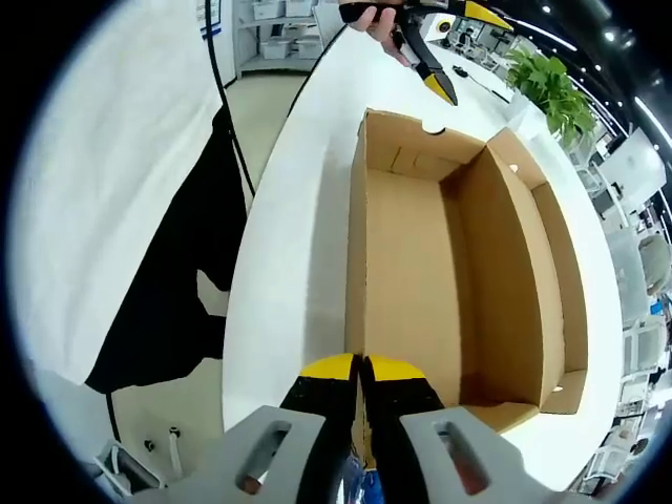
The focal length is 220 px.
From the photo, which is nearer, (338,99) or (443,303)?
(443,303)

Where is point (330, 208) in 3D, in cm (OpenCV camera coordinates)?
(-2.6, -5.4, 24.2)

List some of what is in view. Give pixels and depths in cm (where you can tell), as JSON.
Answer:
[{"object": "white table", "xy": [294, 210], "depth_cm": 23.3}, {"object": "black cable", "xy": [228, 116]}, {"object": "brown cardboard shoe box", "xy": [420, 263], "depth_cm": 23.3}, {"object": "green plant", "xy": [551, 89]}]

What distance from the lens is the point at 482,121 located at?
44.0cm

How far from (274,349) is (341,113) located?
1.170 feet

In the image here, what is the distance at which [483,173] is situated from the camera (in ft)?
0.711

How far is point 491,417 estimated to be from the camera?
0.396 feet

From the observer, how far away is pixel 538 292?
13.9 cm

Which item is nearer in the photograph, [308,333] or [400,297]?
[308,333]

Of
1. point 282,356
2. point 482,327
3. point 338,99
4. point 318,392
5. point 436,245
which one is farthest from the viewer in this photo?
point 338,99

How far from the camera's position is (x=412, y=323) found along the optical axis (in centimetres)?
20.8

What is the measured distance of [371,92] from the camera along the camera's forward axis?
369 mm

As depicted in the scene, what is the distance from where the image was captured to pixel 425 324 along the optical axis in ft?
0.686

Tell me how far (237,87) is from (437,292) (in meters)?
2.445

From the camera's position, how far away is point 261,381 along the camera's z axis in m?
0.164

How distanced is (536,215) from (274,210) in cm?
33.6

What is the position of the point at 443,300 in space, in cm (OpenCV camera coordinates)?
(9.6, 4.7, 22.2)
